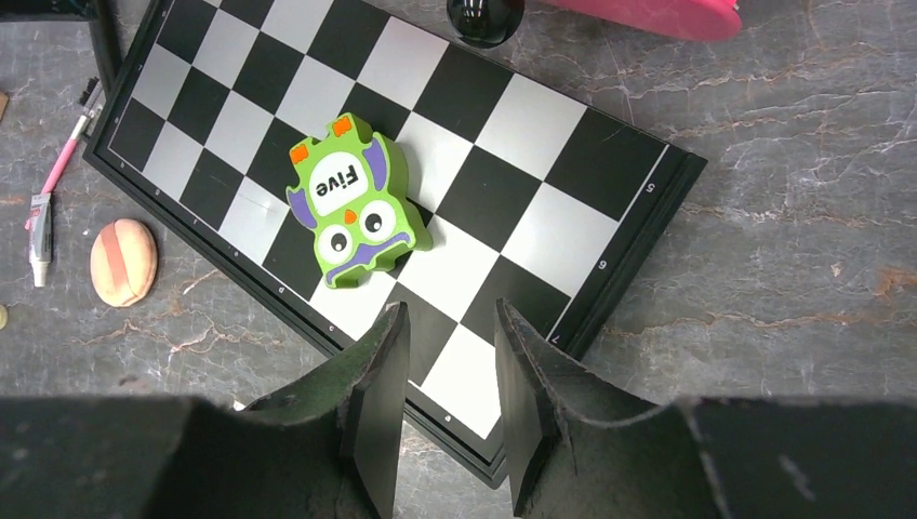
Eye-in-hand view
Looking at this image, would you say the chequered board at (540, 177) sits within 0.2 metres of the gripper's fingertips in a direct line? (Y/N)
Answer:
Y
The green owl toy is the destination. Which way should the chequered board at (540, 177) be pushed: left or right?
Answer:
left
do the fingertips overshoot the green owl toy when the gripper goes 0.043 metres forward? (Y/N)
Answer:
N
